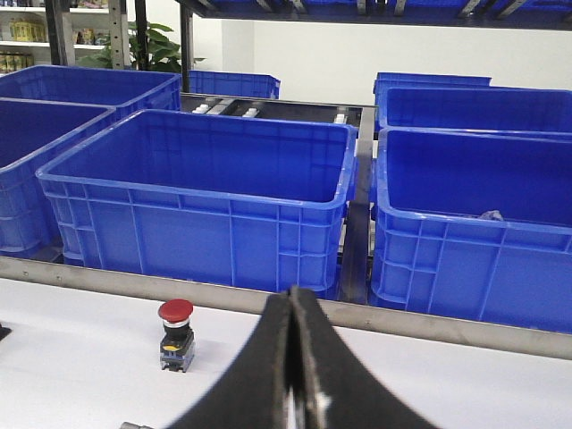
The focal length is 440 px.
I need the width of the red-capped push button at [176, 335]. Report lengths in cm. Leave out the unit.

3.3

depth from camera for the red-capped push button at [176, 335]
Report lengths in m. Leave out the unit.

0.496

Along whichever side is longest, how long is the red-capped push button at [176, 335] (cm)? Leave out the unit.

8.2

